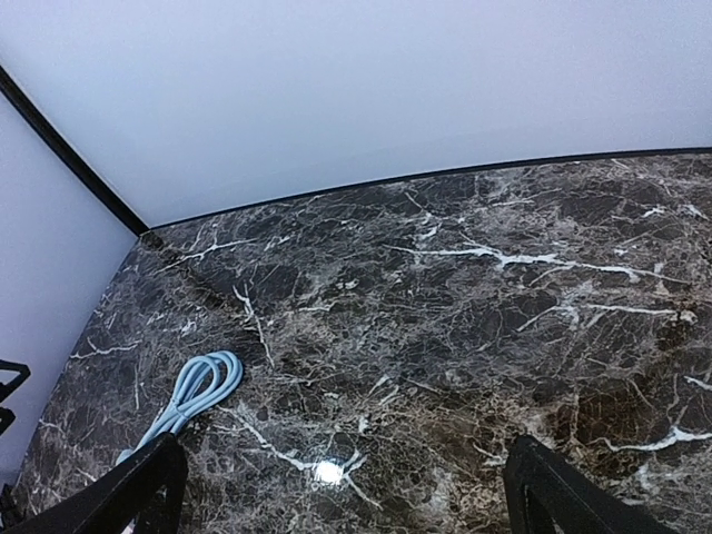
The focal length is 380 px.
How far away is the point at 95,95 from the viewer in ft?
1.823

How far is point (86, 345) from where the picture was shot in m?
0.656

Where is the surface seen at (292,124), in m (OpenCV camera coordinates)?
(-0.077, -0.205, 0.516)

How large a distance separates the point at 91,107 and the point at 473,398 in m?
0.790

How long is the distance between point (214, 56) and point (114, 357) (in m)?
0.517

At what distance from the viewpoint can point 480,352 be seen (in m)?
0.313

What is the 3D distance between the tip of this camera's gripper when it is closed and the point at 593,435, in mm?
237

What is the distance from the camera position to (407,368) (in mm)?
335

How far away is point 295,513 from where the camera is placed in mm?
287

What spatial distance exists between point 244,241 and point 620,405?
543 millimetres

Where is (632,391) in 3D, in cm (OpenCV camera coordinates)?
(22.1, 9.5, 22.6)

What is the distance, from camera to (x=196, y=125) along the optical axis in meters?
0.564

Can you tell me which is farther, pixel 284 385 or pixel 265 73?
pixel 265 73

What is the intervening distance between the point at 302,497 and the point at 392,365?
0.148 meters

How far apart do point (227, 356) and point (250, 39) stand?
0.394 metres

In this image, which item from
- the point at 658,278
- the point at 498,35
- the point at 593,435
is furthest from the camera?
the point at 498,35

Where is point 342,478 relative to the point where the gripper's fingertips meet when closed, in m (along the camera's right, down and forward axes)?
(-0.004, 0.129, 0.200)

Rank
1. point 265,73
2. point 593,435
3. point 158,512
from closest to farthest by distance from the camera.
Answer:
point 158,512 → point 593,435 → point 265,73

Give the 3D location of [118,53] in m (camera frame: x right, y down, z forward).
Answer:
(-0.366, -0.344, 0.472)

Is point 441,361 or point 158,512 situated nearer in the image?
point 158,512

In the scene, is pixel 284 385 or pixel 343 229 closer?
pixel 284 385

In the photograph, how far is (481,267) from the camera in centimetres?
36.7

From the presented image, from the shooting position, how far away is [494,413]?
0.274m

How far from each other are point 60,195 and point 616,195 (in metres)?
1.038

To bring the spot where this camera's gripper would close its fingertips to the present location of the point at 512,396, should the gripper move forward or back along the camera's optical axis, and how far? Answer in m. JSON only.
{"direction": "forward", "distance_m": 0.181}

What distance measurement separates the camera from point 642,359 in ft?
0.772

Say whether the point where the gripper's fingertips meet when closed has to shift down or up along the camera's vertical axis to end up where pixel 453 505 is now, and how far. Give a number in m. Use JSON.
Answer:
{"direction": "down", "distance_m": 0.127}
